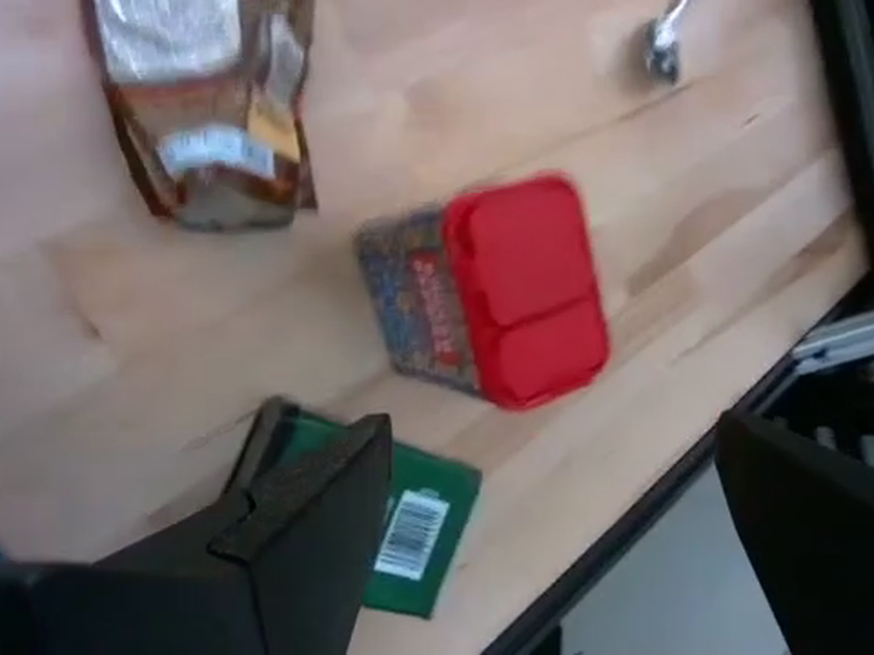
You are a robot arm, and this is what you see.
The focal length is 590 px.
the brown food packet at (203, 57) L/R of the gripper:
left
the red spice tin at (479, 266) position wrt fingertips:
left by 1.7 centimeters, up by 1.7 centimeters, forward by 6.2 centimeters
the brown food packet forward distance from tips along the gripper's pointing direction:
9.9 centimeters
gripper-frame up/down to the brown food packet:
up by 7.4 centimeters
